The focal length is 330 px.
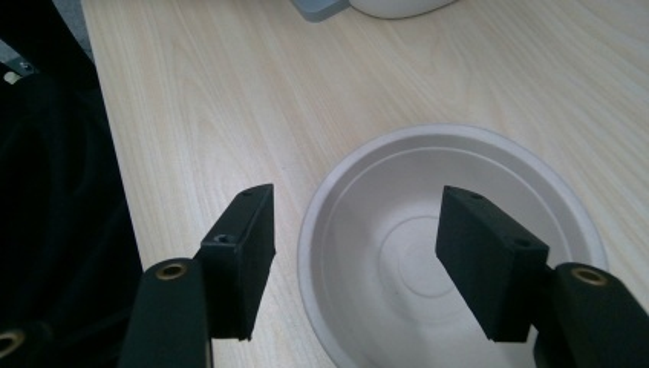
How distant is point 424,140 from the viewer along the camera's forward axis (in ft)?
0.564

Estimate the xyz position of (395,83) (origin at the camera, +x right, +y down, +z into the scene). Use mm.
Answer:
(51, -71, 235)

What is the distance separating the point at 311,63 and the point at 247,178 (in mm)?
100

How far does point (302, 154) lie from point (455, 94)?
11.2 centimetres

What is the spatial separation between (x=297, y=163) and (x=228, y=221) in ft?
0.473

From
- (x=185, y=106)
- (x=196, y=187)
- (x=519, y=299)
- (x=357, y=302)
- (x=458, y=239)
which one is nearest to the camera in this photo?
(x=519, y=299)

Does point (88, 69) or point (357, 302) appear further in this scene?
point (88, 69)

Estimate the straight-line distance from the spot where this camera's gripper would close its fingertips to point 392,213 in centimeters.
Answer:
9.3

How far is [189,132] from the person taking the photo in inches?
9.58

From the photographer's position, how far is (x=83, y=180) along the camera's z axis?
28.5 centimetres

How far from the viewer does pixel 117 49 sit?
0.924 feet

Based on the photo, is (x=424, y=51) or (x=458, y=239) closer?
(x=458, y=239)

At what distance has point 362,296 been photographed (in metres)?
0.182

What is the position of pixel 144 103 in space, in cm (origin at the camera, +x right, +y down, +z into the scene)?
(-14.0, -6.3, 25.8)

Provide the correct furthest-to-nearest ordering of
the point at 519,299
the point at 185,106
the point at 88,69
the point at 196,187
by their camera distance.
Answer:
1. the point at 88,69
2. the point at 185,106
3. the point at 196,187
4. the point at 519,299

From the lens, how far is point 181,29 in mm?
280

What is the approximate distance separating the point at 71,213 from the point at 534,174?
33.0 cm

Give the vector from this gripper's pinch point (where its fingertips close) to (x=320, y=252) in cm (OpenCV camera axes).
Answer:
(-1.1, 2.7, 5.1)

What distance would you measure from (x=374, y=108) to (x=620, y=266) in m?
0.166

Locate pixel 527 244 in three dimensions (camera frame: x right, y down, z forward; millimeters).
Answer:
(44, 13, 72)

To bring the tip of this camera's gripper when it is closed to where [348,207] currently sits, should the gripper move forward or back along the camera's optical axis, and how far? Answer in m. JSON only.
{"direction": "forward", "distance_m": 0.065}

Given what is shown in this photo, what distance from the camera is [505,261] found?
7.2 centimetres

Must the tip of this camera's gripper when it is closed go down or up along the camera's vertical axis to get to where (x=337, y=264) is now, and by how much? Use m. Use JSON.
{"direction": "down", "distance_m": 0.035}

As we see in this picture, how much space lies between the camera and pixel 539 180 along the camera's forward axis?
157mm

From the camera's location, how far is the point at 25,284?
0.818 feet

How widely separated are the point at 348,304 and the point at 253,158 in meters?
0.116

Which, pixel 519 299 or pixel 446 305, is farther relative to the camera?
pixel 446 305
